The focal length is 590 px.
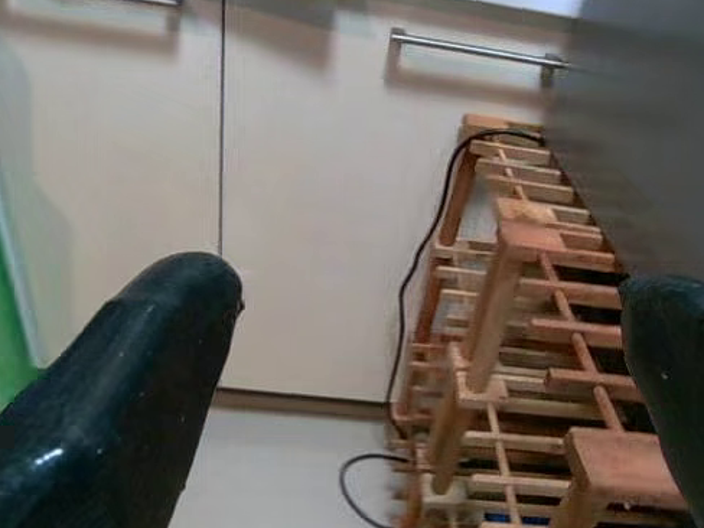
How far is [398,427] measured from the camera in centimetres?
97.9

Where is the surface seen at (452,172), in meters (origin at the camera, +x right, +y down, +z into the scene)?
(0.128, -0.117, 0.736)

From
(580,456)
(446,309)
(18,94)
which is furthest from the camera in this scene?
(446,309)

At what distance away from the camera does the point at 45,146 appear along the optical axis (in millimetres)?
733

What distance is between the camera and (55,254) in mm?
830

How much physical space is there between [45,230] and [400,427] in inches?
23.92

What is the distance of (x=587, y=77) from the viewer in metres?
0.569

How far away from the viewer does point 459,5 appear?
0.622 metres

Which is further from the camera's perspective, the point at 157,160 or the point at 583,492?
the point at 157,160

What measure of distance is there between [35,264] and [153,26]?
395 mm

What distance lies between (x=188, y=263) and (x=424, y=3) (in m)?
0.612

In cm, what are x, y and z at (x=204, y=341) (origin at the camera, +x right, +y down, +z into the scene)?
(-2.2, 1.1, 8.8)

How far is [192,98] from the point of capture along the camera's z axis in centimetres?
69.6

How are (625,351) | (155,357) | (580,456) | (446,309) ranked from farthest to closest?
(446,309)
(580,456)
(625,351)
(155,357)

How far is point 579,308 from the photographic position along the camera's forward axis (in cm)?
43.6

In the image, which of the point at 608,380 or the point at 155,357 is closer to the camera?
the point at 155,357

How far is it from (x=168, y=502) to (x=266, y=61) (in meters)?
0.650

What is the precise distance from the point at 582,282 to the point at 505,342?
0.474ft

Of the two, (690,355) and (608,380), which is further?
(608,380)

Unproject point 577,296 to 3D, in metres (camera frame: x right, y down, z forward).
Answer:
(0.169, 0.024, 0.430)

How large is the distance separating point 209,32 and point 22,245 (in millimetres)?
410

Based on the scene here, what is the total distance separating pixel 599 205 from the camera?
51.1 centimetres

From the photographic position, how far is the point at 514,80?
0.672m
